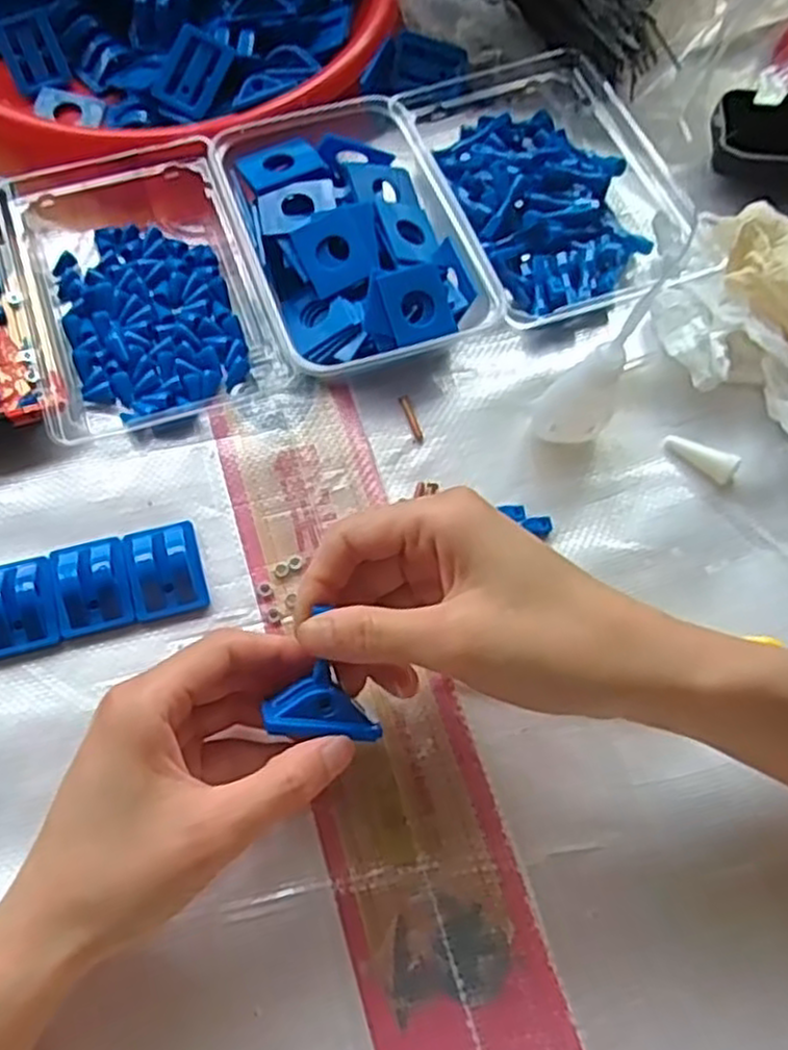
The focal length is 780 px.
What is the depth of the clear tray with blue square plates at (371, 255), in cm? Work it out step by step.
Edge pixels: (300, 111), (394, 363)
Physical size ~ 14.2 cm
Size in pixels = sqrt((394 - 300)**2 + (363 - 111)**2) = 269 px
Depth = focal length * physical size / size in pixels = 780 * 14.2 / 269 = 41.2 cm
